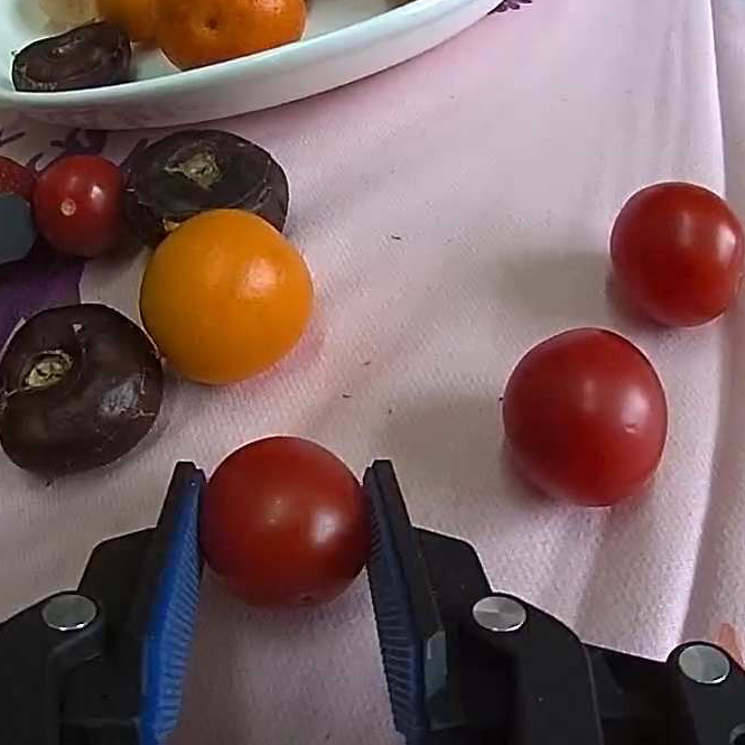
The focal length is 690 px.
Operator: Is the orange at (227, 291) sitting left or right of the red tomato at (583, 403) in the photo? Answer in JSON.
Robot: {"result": "left"}
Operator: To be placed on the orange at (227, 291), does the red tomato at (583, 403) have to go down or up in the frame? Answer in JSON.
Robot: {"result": "up"}
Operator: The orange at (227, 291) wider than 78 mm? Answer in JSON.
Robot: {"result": false}
